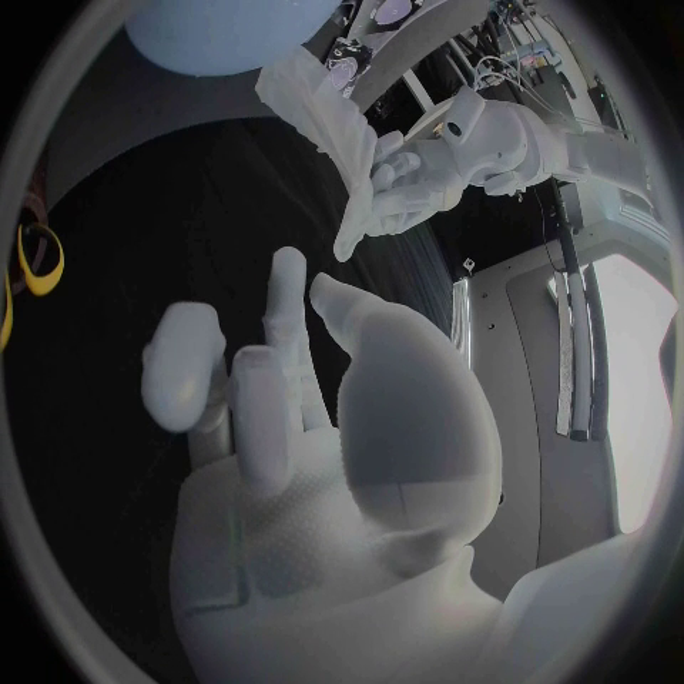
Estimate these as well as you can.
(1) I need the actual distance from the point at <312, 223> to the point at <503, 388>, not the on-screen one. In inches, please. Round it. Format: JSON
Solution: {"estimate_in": 64}
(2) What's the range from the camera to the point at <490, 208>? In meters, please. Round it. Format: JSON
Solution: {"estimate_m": 1.73}
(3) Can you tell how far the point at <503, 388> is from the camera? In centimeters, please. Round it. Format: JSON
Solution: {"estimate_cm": 115}
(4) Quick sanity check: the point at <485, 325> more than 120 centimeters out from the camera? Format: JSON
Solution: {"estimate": true}
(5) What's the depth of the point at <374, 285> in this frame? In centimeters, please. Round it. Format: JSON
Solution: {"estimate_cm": 93}
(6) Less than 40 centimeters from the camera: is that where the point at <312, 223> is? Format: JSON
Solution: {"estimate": false}
